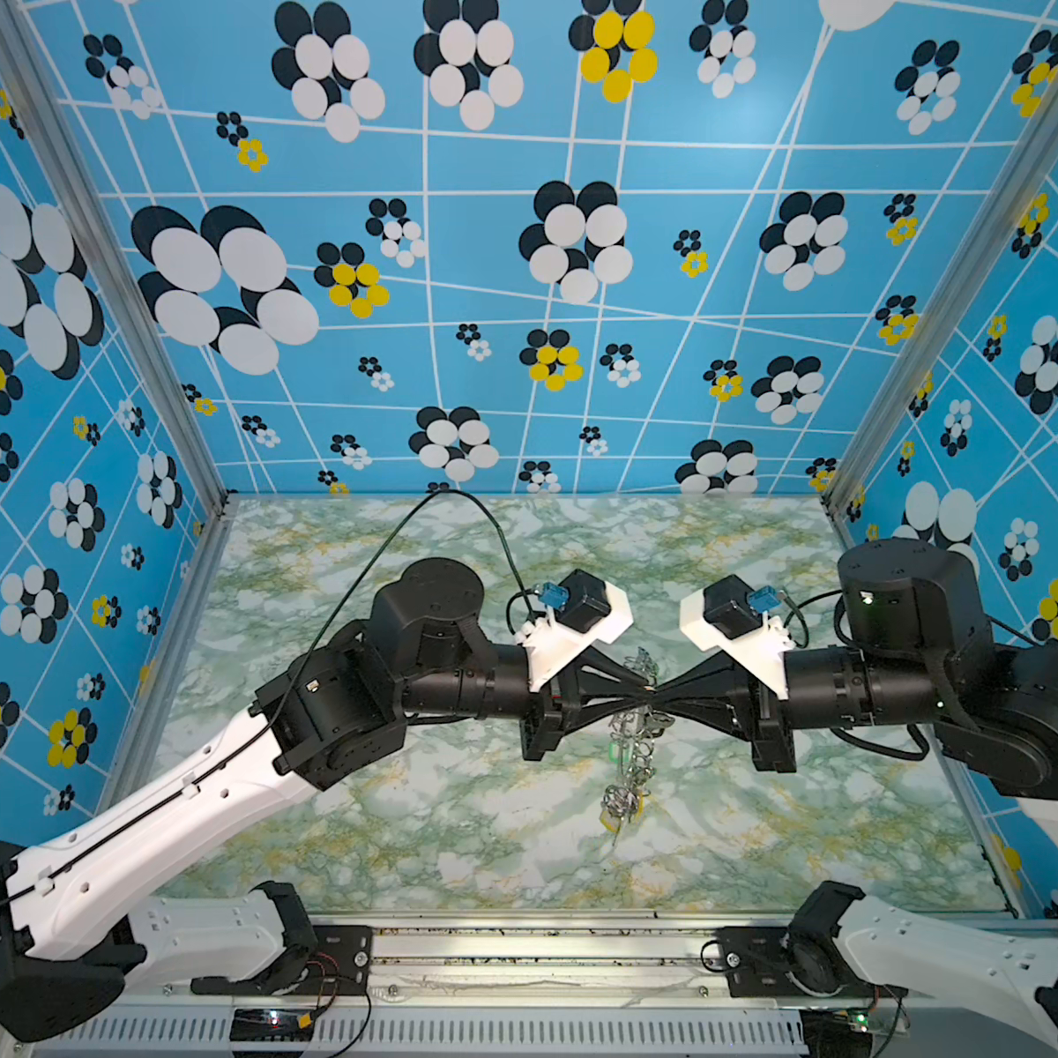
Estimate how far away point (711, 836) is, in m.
0.841
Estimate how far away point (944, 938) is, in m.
0.552
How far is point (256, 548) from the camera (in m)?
1.151
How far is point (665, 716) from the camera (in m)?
0.541
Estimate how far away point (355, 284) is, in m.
0.950
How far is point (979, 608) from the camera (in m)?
0.396
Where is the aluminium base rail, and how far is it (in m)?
(438, 989), 0.734 m
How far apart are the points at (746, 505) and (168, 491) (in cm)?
103.5
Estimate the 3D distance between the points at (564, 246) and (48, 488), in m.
0.750
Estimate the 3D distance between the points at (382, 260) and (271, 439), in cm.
40.2
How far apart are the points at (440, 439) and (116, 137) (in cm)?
60.9
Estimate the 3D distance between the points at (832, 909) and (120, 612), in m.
0.986
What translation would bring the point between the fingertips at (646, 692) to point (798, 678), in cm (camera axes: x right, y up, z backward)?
9.0, 2.4, 6.6
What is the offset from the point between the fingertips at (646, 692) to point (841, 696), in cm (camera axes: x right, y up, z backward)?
11.3, 1.4, 8.0
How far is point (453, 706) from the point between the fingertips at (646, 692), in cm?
16.0
